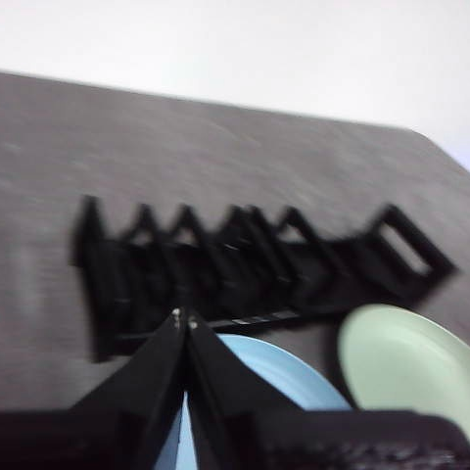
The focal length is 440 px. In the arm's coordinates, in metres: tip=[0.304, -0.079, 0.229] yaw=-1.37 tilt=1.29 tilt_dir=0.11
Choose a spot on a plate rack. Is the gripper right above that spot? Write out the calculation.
Plate rack: at (257, 269)
Going straight down, the gripper lands: below the picture
Gap right in the picture ≈ 0.121 m
Gap up in the picture ≈ 0.226 m
Picture right, in the arm's axes = (cos(yaw), sin(yaw)) = (cos(-1.37), sin(-1.37)) = (0.199, -0.980)
Picture up, in the arm's axes = (-sin(yaw), cos(yaw)) = (0.980, 0.199)
Move = gap right × picture right + gap up × picture up = 0.121 × (0.199, -0.980) + 0.226 × (0.980, 0.199) = (0.246, -0.074) m
New position = tip + move = (0.304, -0.079) + (0.246, -0.074) = (0.550, -0.153) m
Length of the move = √(0.246² + (-0.074)²) = 0.257 m
Lined up (within 0.02 m)? 0.257 ≥ 0.02, so no
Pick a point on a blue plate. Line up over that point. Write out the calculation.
Blue plate: at (275, 370)
Going straight down, the gripper lands: below the picture
Gap right in the picture ≈ 0.146 m
Gap up in the picture ≈ 0.151 m
Picture right, in the arm's axes = (cos(yaw), sin(yaw)) = (cos(-1.37), sin(-1.37)) = (0.199, -0.980)
Picture up, in the arm's axes = (-sin(yaw), cos(yaw)) = (0.980, 0.199)
Move = gap right × picture right + gap up × picture up = 0.146 × (0.199, -0.980) + 0.151 × (0.980, 0.199) = (0.177, -0.113) m
New position = tip + move = (0.304, -0.079) + (0.177, -0.113) = (0.481, -0.192) m
Length of the move = √(0.177² + (-0.113)²) = 0.210 m
Lined up before moving (within 0.02 m)? 0.210 ≥ 0.02, so no
